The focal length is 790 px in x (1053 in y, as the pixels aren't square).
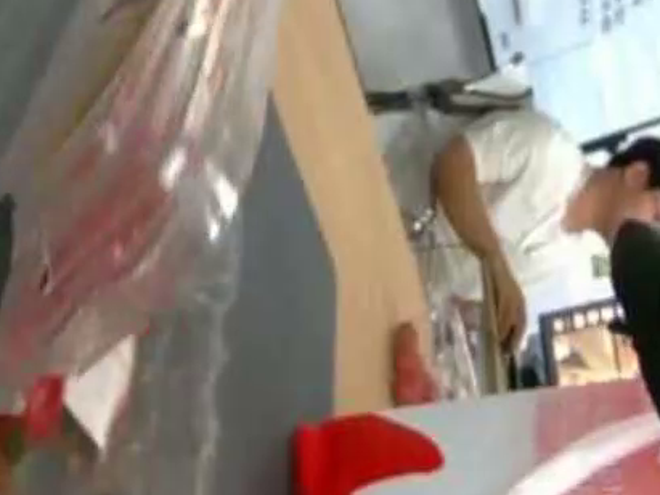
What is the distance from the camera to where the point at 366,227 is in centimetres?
73.3

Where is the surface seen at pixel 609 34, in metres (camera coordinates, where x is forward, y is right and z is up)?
(3.159, 1.073, 0.619)

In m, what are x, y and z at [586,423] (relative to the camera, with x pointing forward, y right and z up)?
(0.351, 0.110, -0.057)

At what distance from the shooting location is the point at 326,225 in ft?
1.95

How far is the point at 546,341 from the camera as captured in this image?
5.096 feet

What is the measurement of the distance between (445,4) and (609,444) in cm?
302.2

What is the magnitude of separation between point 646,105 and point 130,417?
3.30 metres

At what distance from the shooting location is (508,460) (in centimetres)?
35.6

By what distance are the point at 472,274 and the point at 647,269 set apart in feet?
6.08

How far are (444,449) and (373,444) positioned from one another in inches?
1.53

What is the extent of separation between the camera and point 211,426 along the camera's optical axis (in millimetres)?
336

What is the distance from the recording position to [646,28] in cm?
311.9

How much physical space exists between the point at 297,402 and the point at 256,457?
0.08m

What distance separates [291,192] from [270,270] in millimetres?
74

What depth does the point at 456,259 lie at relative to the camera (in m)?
1.96

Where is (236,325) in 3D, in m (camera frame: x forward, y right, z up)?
(0.382, -0.046, -0.029)

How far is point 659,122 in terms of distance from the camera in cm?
322.3

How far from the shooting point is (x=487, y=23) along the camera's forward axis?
10.385 feet
